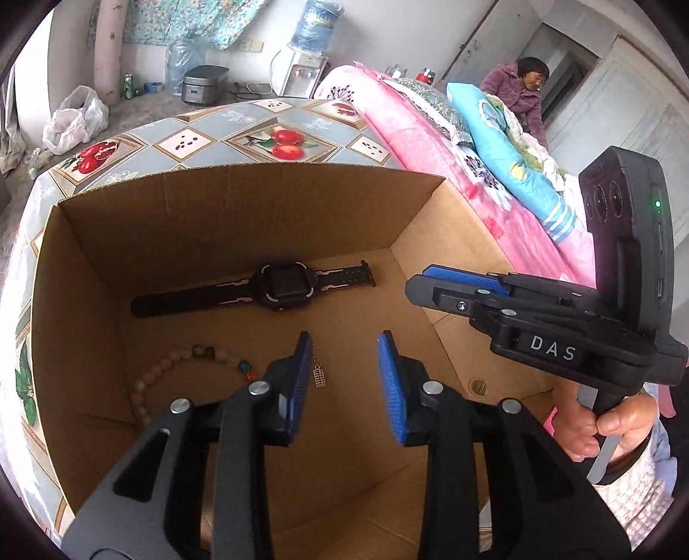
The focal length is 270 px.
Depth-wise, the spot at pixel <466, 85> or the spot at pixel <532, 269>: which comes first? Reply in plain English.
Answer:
The spot at pixel <532, 269>.
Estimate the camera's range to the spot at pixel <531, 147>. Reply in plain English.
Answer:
Close to 0.758m.
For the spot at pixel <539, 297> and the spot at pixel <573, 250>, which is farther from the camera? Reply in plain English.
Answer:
The spot at pixel <573, 250> lies farther out.
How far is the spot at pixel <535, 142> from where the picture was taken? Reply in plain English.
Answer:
The spot at pixel <535, 142> sits about 0.794m away.
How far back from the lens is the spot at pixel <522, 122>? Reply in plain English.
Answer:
The depth is 1.287m.
